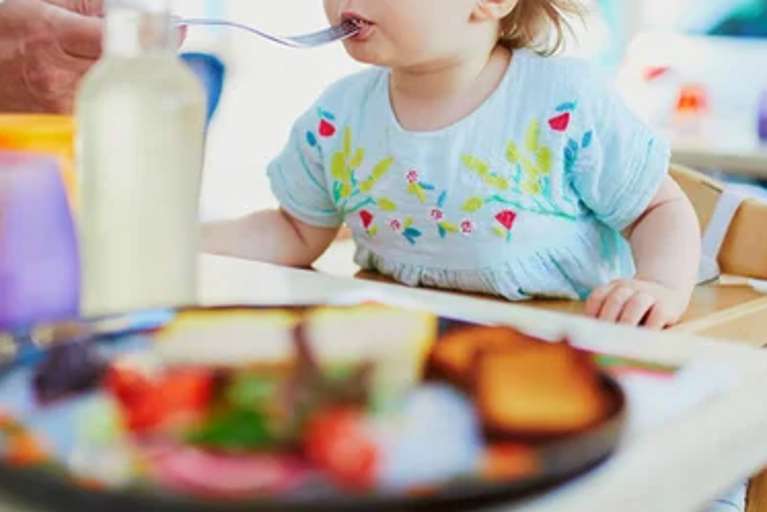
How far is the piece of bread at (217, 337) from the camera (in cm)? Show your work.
Edge pixels: (155, 337), (294, 337)
True size ~ 5.9 cm
Apparent size = 294 - 155 = 139 px
Focal length ~ 1230 px
Distance from the camera = focal length * true size / apparent size = 1230 * 5.9 / 139 = 52.2 cm
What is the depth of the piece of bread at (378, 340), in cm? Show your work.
Edge pixels: (303, 335), (436, 336)
True size ~ 5.7 cm
Apparent size = sqrt((436 - 303)**2 + (336 - 335)**2) = 133 px
Distance from the camera = focal length * true size / apparent size = 1230 * 5.7 / 133 = 52.7 cm
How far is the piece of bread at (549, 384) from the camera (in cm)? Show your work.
Edge pixels: (472, 394), (610, 394)
True size ~ 5.1 cm
Apparent size = 610 - 472 = 138 px
Distance from the camera = focal length * true size / apparent size = 1230 * 5.1 / 138 = 45.5 cm
